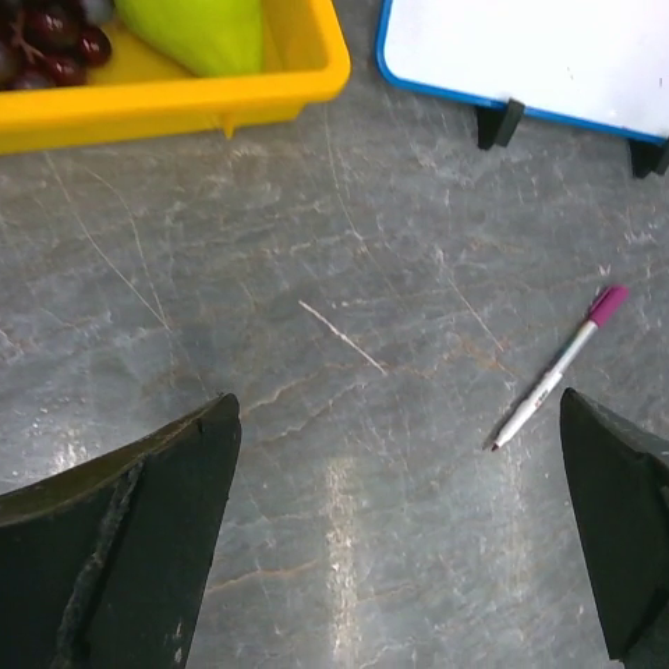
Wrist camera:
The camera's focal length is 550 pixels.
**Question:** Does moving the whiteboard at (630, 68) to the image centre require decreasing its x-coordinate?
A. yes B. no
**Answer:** A

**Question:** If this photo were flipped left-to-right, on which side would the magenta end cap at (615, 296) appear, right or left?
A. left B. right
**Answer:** A

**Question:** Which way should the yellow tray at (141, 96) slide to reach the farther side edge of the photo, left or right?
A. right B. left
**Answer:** A

